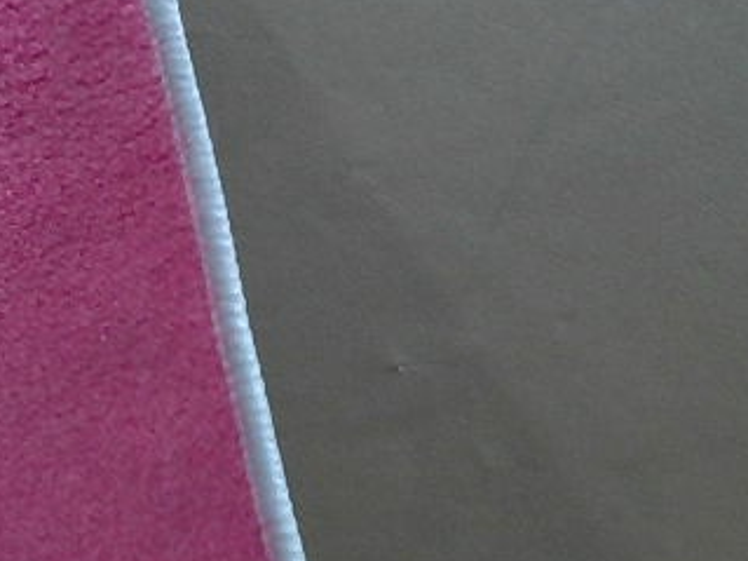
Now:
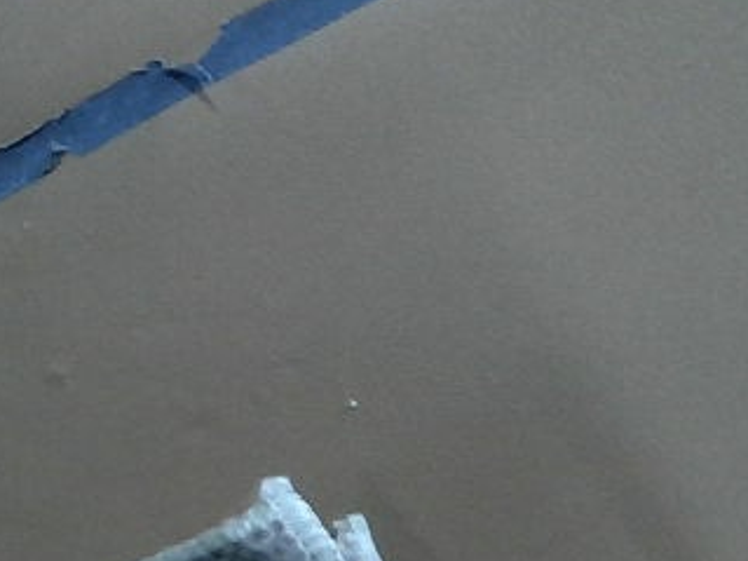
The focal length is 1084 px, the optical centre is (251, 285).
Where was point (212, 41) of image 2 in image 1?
out of view
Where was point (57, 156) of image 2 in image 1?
out of view
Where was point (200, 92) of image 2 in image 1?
out of view
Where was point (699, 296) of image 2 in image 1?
out of view
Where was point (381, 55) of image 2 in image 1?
out of view
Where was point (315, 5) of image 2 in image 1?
out of view
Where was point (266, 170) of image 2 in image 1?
out of view
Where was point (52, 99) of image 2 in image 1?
out of view
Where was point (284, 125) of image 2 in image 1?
out of view
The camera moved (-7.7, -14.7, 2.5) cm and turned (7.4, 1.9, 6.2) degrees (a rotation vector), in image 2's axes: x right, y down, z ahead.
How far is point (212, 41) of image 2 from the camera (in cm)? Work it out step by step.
Match in image 1: out of view, so can't triangulate
Depth by eye ≈ 21.6 cm
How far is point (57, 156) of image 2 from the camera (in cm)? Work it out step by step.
Match in image 1: out of view, so can't triangulate
Depth by eye ≈ 21.7 cm
